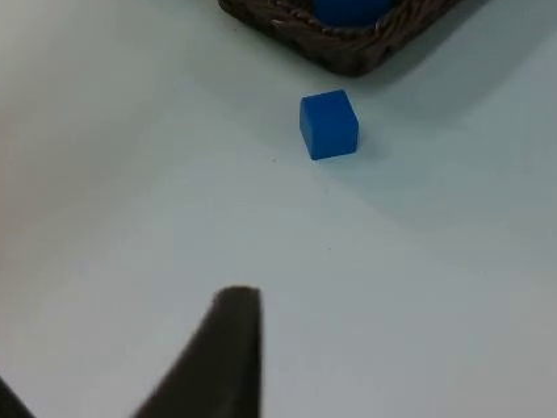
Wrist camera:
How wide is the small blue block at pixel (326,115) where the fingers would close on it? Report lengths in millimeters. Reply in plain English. The small blue block at pixel (326,115) has a width of 35 millimeters.
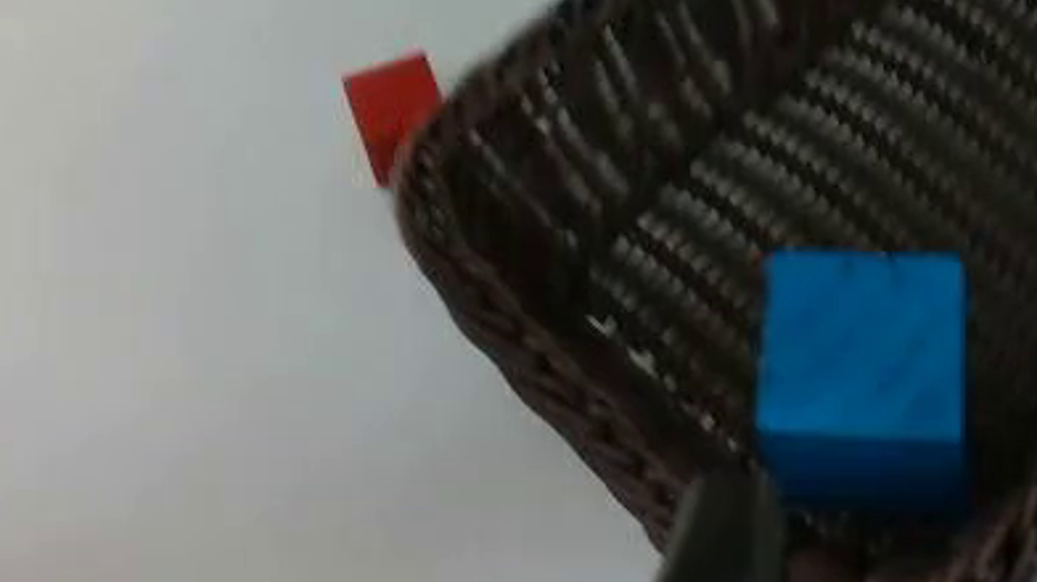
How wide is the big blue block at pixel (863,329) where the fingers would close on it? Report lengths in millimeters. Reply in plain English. The big blue block at pixel (863,329) has a width of 55 millimeters.
